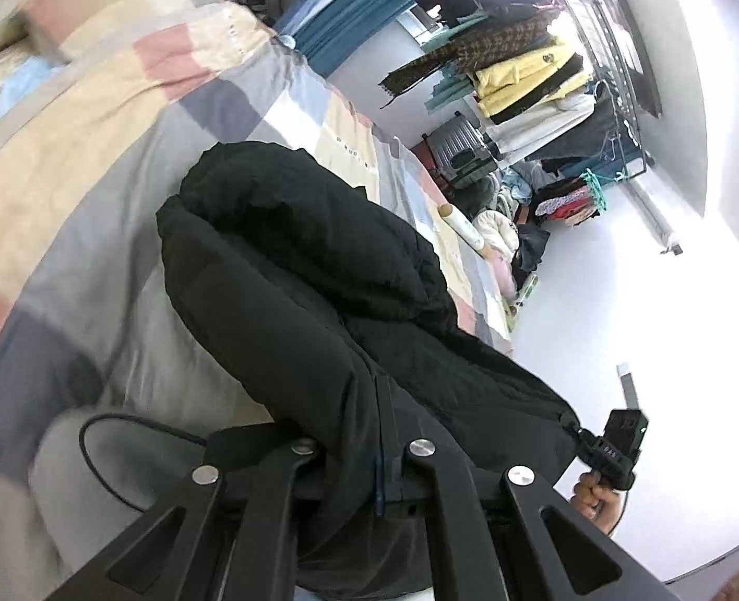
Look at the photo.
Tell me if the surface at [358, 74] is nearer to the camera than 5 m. yes
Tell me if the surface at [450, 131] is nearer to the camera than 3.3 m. yes
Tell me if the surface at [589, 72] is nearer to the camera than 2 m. yes
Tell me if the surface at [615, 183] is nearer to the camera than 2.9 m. yes
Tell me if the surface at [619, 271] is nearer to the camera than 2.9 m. yes
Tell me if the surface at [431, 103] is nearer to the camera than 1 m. no
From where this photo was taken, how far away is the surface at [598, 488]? about 0.34 m
